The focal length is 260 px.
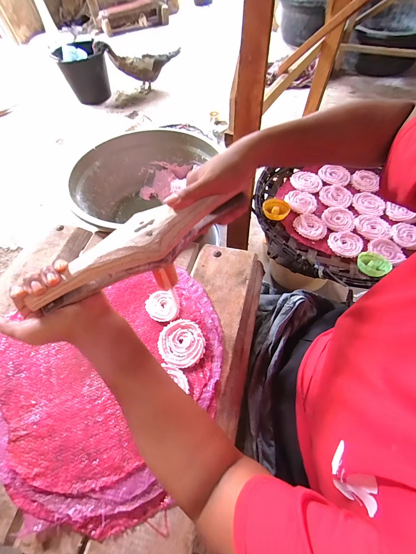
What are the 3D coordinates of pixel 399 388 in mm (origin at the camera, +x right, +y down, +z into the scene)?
(179, 104, 239)

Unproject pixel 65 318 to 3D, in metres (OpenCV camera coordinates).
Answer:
(-0.155, 0.045, 0.278)

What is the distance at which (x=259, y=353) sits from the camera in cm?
47.4

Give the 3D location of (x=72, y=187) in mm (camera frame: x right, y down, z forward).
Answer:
(-345, -228, 648)

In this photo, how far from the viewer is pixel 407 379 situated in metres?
0.23

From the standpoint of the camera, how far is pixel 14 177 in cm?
127.2

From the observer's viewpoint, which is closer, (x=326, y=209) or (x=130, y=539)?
(x=130, y=539)

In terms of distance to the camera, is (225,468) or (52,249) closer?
(225,468)

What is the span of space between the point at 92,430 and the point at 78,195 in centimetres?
56.0

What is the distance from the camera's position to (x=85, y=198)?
70.4cm

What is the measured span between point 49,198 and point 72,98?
3.502 feet

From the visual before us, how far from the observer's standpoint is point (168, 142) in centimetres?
78.8

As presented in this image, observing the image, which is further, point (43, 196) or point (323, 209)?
point (43, 196)

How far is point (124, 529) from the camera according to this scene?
31.1 cm

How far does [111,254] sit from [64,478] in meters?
0.30

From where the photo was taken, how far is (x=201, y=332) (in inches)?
17.12

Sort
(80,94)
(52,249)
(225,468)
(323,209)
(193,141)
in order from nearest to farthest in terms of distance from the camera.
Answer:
(225,468)
(52,249)
(323,209)
(193,141)
(80,94)

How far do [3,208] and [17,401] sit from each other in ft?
3.56

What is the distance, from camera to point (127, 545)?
0.30 m

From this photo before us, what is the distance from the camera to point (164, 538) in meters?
0.31

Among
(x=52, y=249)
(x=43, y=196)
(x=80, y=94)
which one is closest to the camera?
(x=52, y=249)

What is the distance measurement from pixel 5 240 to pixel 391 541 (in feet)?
4.39

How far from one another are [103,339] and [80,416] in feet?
0.59
